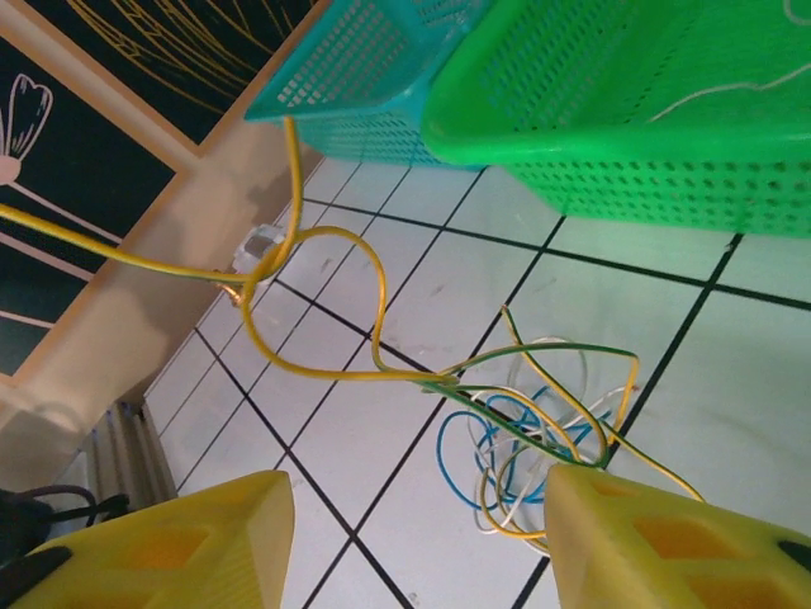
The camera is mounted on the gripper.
required fingertip move to reach the green basket at (550,94): right: 8.9 centimetres / up: 5.4 centimetres / forward: 27.6 centimetres
fingertip distance (the tile at (398,241)): 33.3 centimetres
